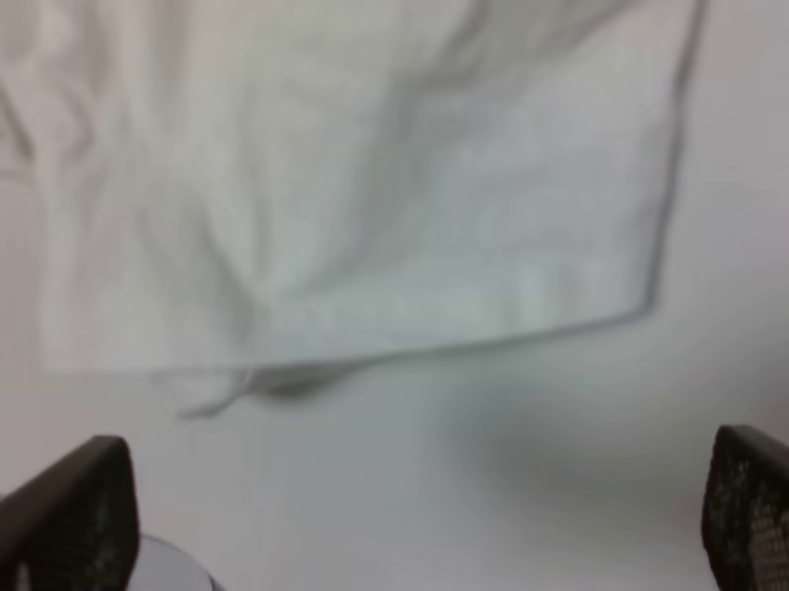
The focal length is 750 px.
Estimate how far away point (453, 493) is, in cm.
30.8
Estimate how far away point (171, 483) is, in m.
0.299
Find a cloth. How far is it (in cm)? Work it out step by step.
Pixel: (289, 185)
Edges: (44, 204), (665, 204)
Span in pixels = 665 - 44 = 621 px
Real span ≈ 18.4 cm
Distance = focal length × real span / span in pixels = 750 × 18.4 / 621 = 22.2 cm
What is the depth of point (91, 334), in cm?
21.0
